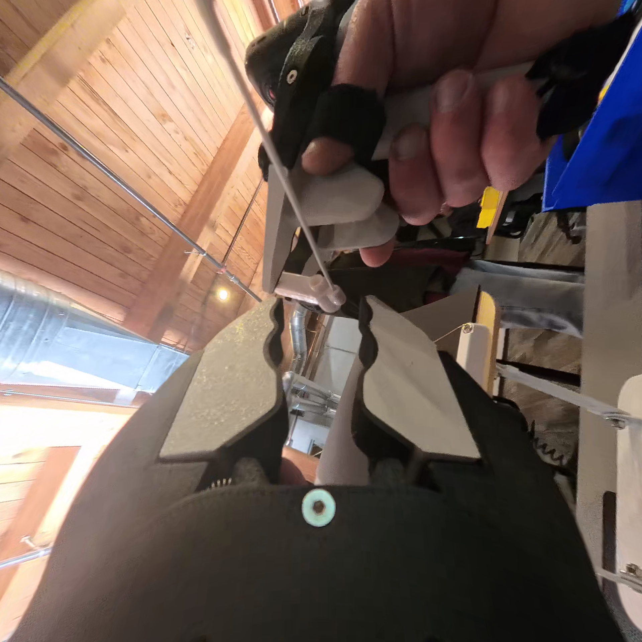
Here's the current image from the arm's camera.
Let me know the depth of the spot at pixel x=203, y=190.
2.737 meters
i need the depth for the spot at pixel x=120, y=447
0.063 meters
what is distance of the spot at pixel x=182, y=436 to the camera
0.065 meters
I'm trying to tell which is farther from the camera, the spot at pixel x=298, y=65 or the spot at pixel x=356, y=252.
the spot at pixel x=356, y=252
